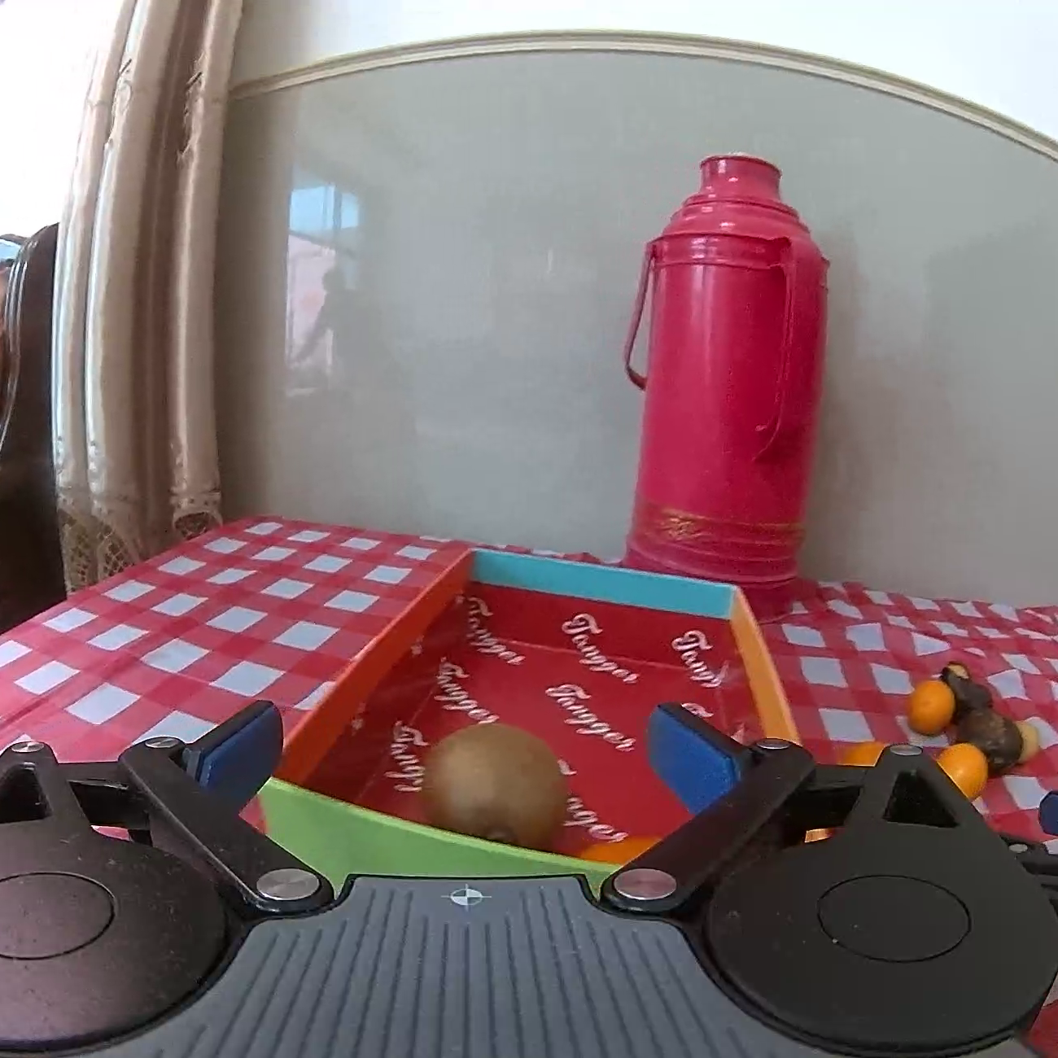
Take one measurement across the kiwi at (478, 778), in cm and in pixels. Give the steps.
True size ≈ 5.2 cm
Opposite edges: (422, 768), (569, 796)
Apparent size = sqrt((569 - 422)^2 + (796 - 768)^2) = 150 px
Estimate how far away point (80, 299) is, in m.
0.499
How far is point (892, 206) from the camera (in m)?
0.403
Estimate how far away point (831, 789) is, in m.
0.079
